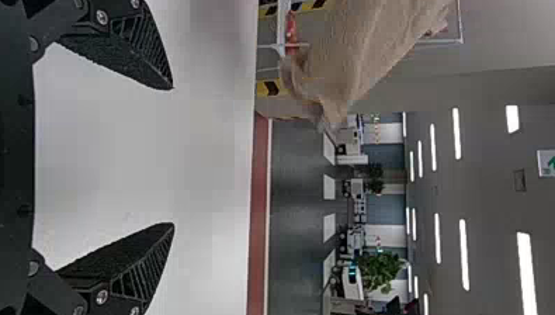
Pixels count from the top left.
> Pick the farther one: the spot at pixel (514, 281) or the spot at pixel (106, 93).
The spot at pixel (514, 281)
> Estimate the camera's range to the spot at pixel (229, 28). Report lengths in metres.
Approx. 0.52m
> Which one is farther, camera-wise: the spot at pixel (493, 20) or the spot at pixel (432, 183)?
The spot at pixel (432, 183)
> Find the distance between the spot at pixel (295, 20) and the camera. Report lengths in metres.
Approx. 2.34m
